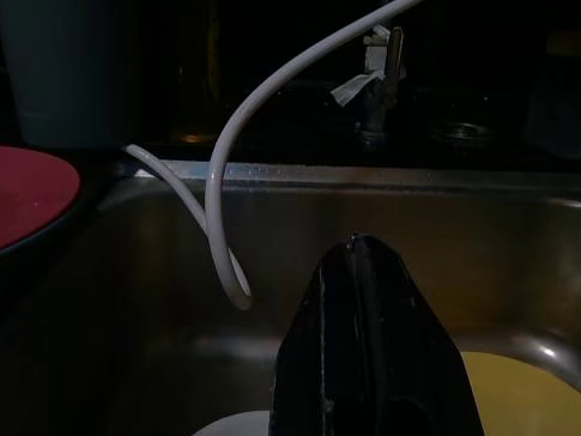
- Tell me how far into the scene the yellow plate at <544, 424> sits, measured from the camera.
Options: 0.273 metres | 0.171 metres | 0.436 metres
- 0.436 metres
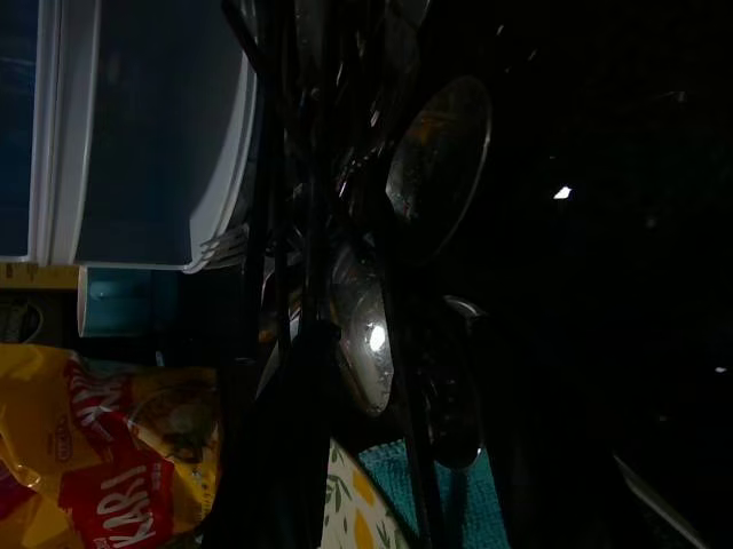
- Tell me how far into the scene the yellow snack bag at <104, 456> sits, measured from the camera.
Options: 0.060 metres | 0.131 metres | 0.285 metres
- 0.285 metres
